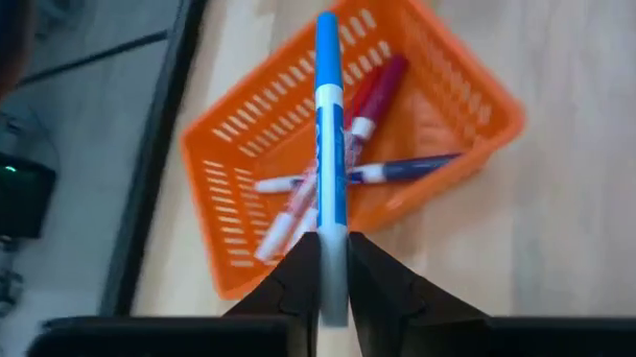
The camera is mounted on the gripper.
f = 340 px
From the fingertips, the distance to the blue-and-white marker @ (328, 137) comes to 3.7 cm.
